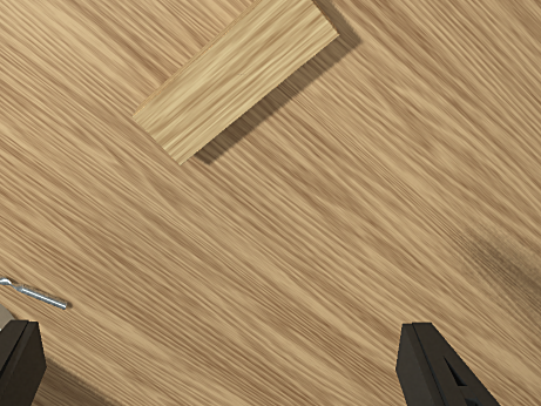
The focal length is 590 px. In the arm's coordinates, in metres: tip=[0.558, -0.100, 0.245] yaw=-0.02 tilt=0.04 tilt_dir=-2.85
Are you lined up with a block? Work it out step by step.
Block: pixel (236, 68)
Going straight down, the gripper lands at: (248, 75)
Gap right in the image ~ -0.007 m
Gap up in the image ~ 0.003 m
Image right, in the arm's axes = (cos(yaw), sin(yaw)) = (cos(-0.02), sin(-0.02)) = (1.000, -0.020)
Image up, in the arm's axes = (-sin(yaw), cos(yaw)) = (0.020, 1.000)
Move = gap right * image right + gap up * image up = -0.007 * (1.000, -0.020) + 0.003 * (0.020, 1.000) = (-0.007, 0.003) m
Goal = tip + move = (0.558, -0.100) + (-0.007, 0.003) = (0.551, -0.097) m
Distance to move = sqrt((-0.007)**2 + 0.003**2) = 0.008 m
Lined up (within 0.02 m)? 0.008 < 0.02, so yes
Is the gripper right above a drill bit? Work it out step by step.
Drill bit: pixel (20, 288)
Going straight down, the gripper lands at: (248, 75)
Gap right in the image ~ -0.156 m
Gap up in the image ~ -0.154 m
Image right, in the arm's axes = (cos(yaw), sin(yaw)) = (cos(-0.02), sin(-0.02)) = (1.000, -0.020)
Image up, in the arm's axes = (-sin(yaw), cos(yaw)) = (0.020, 1.000)
Move = gap right * image right + gap up * image up = -0.156 * (1.000, -0.020) + (-0.154) * (0.020, 1.000) = (-0.159, -0.151) m
Goal = tip + move = (0.558, -0.100) + (-0.159, -0.151) = (0.399, -0.251) m
Distance to move = sqrt((-0.159)**2 + (-0.151)**2) = 0.219 m
Lined up (within 0.02 m)? 0.219 >= 0.02, so no
